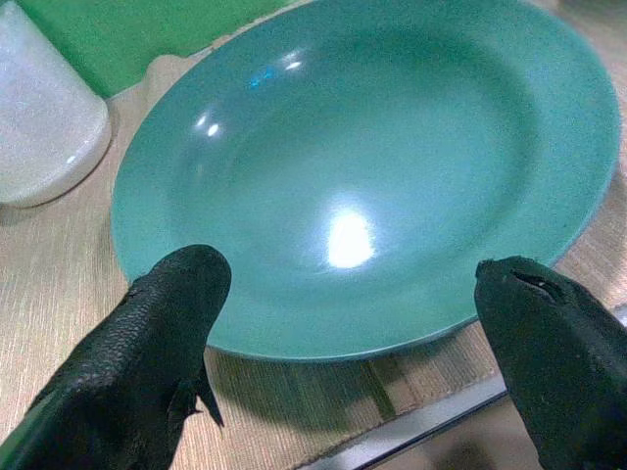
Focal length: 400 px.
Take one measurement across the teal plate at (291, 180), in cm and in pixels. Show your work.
True size ≈ 20.8 cm
Edges: (117, 180), (608, 180)
Size in pixels = 608 - 117 = 491 px
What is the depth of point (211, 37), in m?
0.322
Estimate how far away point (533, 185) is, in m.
0.143
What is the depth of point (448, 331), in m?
0.118
